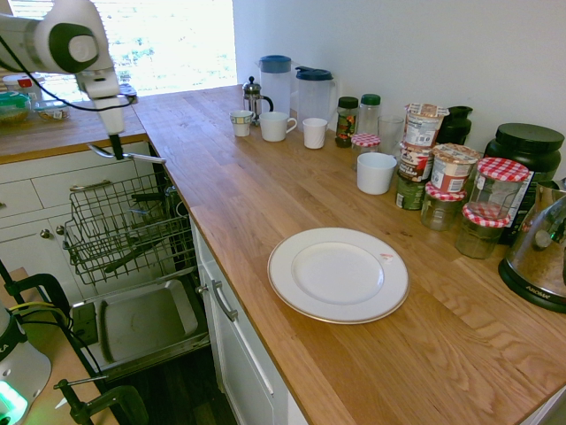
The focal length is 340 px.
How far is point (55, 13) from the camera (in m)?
0.62
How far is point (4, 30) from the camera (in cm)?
60.4
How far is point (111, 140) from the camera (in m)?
0.82
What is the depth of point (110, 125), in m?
0.73
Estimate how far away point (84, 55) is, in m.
0.65
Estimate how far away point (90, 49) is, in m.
0.66
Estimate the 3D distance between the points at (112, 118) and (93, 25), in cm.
17.9
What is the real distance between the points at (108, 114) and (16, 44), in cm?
18.0
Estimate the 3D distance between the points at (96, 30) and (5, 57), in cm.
17.0
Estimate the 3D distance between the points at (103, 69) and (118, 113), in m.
0.10
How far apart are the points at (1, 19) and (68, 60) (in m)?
0.13
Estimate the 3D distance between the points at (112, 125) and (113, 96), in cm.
6.1
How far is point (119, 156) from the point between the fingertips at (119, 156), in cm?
1.1
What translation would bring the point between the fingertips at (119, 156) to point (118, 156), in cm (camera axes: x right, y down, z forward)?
0.3, 0.2, -1.1
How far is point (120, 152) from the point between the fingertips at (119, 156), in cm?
1.8
